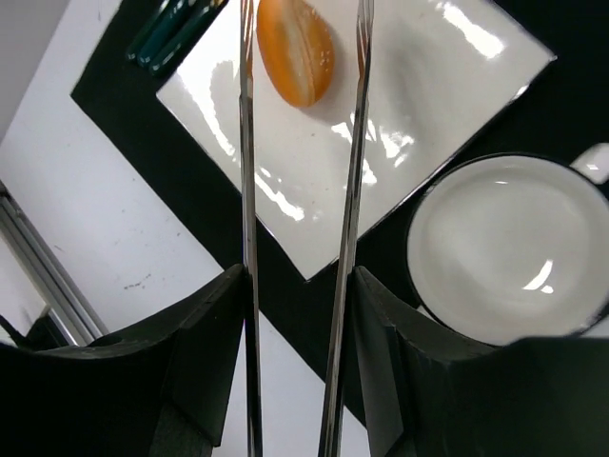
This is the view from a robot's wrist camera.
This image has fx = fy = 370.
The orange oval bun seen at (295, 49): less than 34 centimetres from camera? yes
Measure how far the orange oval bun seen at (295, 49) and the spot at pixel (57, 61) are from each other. 315 millimetres
